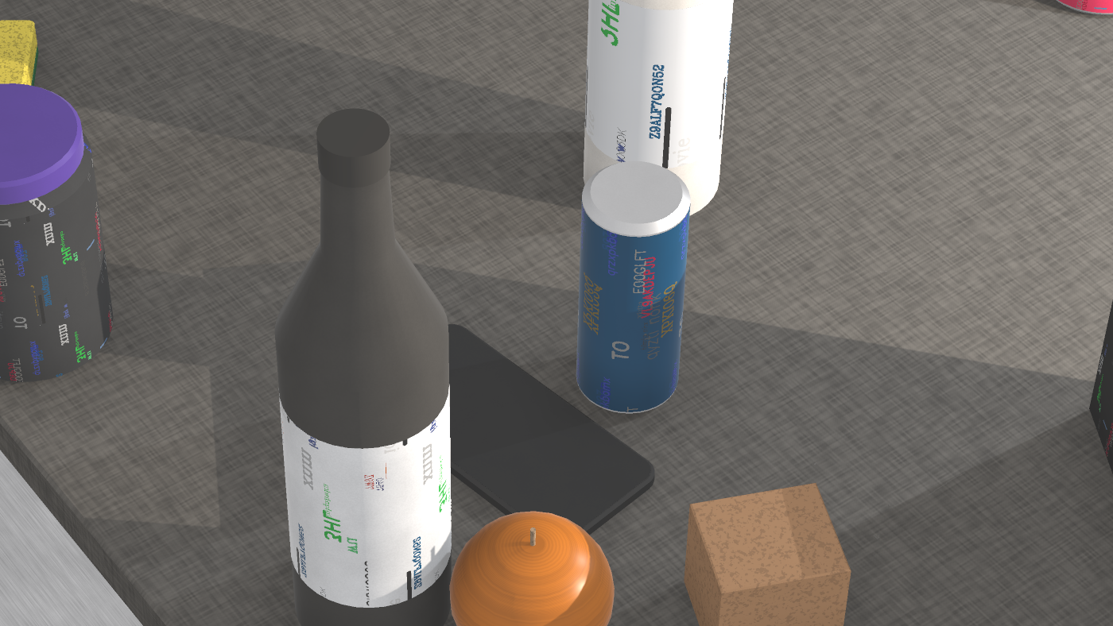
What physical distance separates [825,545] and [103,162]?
50.0 centimetres

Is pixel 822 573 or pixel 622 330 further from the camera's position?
pixel 622 330

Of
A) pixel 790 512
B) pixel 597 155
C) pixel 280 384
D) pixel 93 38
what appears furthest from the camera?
pixel 93 38

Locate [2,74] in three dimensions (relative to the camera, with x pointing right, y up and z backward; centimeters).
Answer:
(-31.2, 13.4, -163.2)

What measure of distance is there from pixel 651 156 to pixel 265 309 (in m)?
0.222

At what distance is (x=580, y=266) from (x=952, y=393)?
0.701 feet

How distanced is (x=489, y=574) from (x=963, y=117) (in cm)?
48.1

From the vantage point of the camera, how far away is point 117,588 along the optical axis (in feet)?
4.696

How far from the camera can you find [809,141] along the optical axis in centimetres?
164.0

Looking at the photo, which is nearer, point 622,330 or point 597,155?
point 622,330

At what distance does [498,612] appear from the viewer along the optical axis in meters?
1.324

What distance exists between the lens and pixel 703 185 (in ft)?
5.208

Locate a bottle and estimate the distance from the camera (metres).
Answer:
(365,404), 1.248 metres

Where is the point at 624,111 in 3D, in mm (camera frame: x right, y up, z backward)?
(36, 107, -1539)

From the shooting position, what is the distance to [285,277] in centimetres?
155.6

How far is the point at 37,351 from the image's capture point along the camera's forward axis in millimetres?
1476

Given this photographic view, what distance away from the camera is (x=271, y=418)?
148.3 centimetres

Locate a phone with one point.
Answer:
(533, 442)

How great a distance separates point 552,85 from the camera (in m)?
1.671
